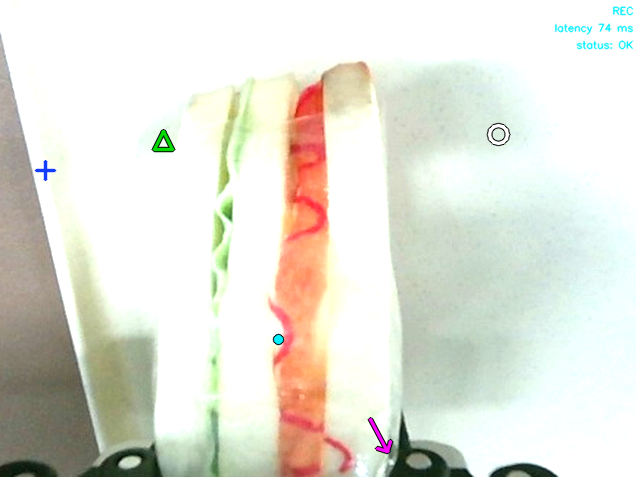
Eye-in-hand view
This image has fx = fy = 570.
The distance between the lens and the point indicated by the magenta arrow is 0.11m.
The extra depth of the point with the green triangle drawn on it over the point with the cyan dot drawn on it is 0.05m.
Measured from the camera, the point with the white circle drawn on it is 0.16m away.
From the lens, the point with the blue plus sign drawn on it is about 0.16m away.
